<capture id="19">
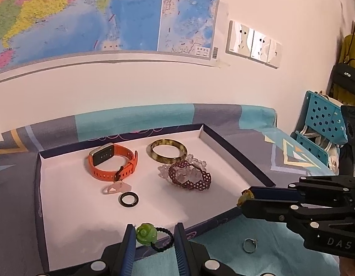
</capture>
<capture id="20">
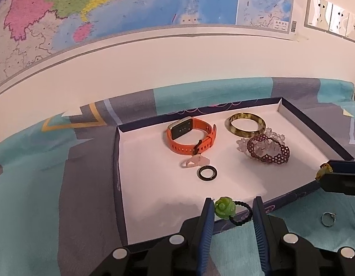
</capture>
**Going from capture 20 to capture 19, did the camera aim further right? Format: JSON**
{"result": "yes"}

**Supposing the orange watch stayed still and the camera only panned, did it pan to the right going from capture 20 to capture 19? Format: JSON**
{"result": "yes"}

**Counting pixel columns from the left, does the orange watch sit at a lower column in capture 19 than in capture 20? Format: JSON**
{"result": "yes"}

